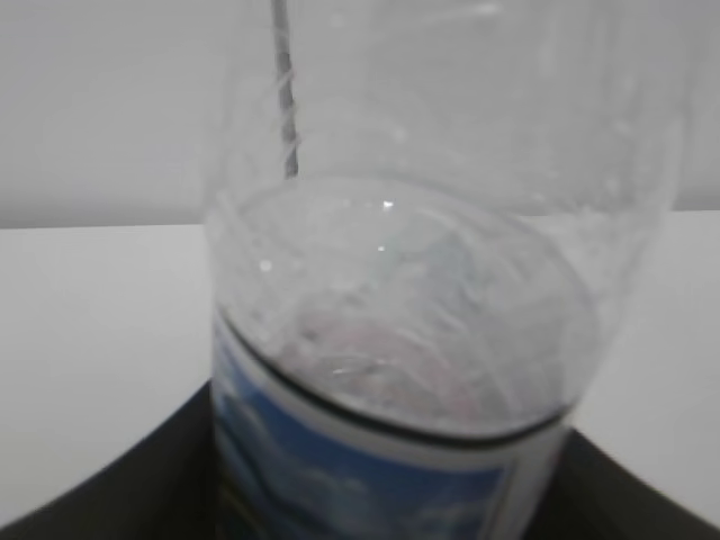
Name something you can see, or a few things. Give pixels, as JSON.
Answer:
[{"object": "bottle", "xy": [405, 282]}]

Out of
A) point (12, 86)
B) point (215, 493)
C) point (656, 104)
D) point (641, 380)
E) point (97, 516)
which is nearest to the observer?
point (97, 516)

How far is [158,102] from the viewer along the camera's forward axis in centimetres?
32.2

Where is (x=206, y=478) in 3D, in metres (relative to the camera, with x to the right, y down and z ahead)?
(-0.025, 0.037, 0.091)

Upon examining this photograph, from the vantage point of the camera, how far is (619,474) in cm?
8.2

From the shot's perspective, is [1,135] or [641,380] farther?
[1,135]

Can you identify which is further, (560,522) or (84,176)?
(84,176)

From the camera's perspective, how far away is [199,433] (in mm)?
90

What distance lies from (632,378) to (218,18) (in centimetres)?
26.8

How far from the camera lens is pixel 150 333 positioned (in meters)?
0.26

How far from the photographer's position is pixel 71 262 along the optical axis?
31.1 cm

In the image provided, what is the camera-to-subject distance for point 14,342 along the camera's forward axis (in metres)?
0.25

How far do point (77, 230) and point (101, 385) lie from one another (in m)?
0.14

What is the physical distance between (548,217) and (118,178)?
0.29 m

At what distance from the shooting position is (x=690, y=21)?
1.040 ft

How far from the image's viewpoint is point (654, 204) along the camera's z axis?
0.40 m

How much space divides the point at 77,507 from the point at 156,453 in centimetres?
1.5

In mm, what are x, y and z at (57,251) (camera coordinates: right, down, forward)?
(-173, 0, 320)
